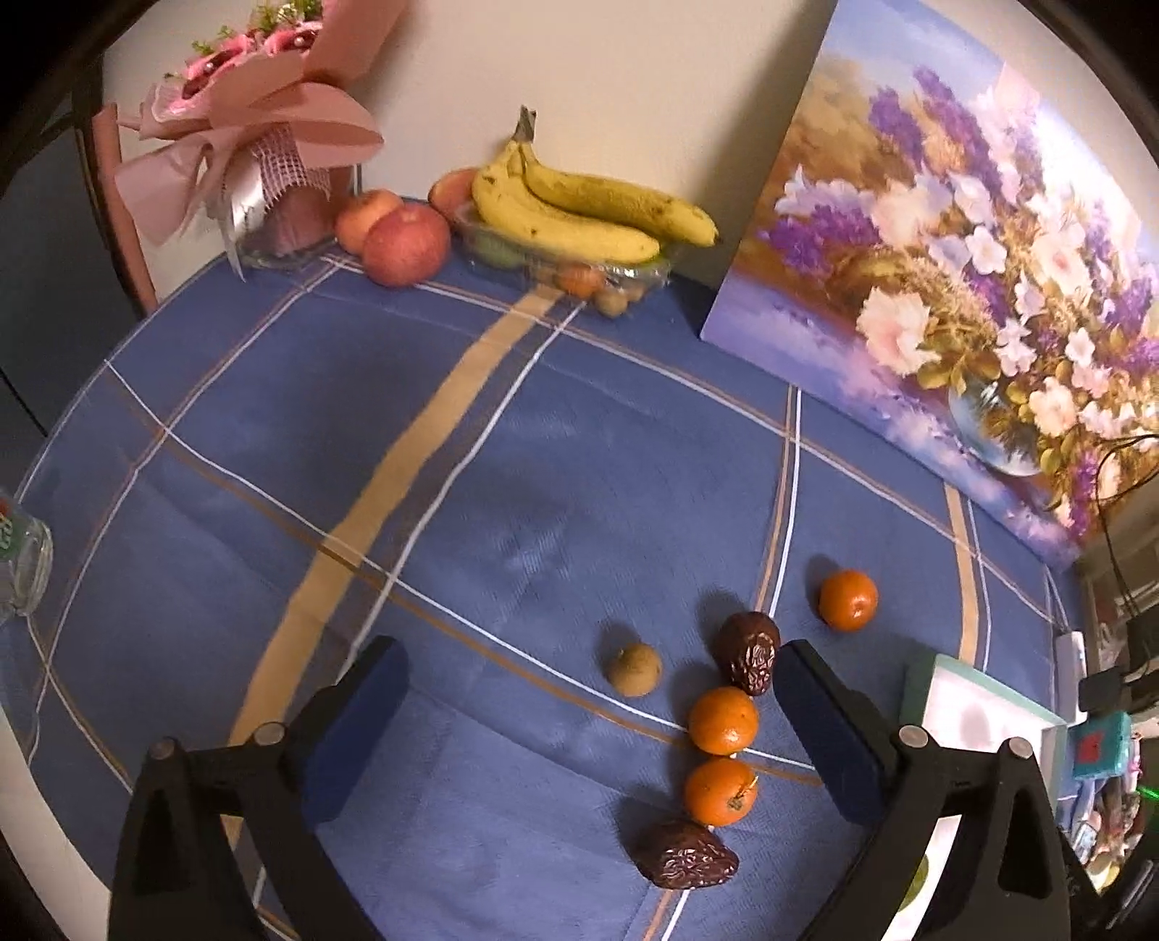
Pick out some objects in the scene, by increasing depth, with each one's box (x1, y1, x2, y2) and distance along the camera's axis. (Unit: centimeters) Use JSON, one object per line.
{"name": "dried red date", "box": [631, 820, 739, 890], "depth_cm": 14.6}
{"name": "small orange fruit", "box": [684, 757, 757, 827], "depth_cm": 16.5}
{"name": "small orange fruit", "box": [688, 686, 758, 755], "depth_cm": 18.4}
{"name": "dried red date", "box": [711, 612, 781, 696], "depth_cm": 20.4}
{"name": "small orange fruit", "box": [819, 570, 879, 632], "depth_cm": 22.5}
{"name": "yellow banana", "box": [519, 142, 718, 247], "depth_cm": 28.8}
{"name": "red apple", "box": [362, 204, 451, 287], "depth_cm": 28.8}
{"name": "yellow banana", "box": [472, 140, 660, 265], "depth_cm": 29.1}
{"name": "red apple", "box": [335, 190, 403, 256], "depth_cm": 29.8}
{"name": "red apple", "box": [427, 167, 477, 225], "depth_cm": 31.7}
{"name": "clear plastic fruit container", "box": [455, 201, 674, 318], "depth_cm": 32.6}
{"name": "small orange fruit", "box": [556, 264, 606, 301], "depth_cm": 33.0}

